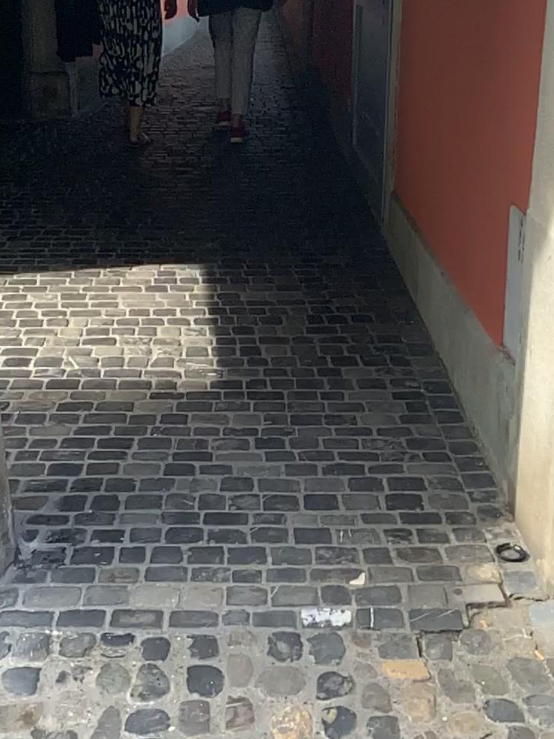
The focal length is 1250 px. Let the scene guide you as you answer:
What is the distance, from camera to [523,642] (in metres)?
2.64

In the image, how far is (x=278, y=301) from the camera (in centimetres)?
469

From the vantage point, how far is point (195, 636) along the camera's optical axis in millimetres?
2660

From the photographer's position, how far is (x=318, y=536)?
3056mm

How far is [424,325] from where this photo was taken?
4411 millimetres

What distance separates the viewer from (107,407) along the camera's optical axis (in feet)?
12.3

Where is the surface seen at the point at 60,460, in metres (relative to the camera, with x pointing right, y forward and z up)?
(-0.59, 3.40, -0.25)

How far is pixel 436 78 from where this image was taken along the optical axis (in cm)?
437

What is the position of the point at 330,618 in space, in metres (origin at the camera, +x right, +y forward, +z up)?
(0.12, 2.72, -0.55)

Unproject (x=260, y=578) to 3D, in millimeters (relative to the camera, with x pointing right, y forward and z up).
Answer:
(-38, 2878, -480)

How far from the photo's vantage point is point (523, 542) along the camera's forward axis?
301 centimetres

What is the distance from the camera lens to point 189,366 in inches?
160
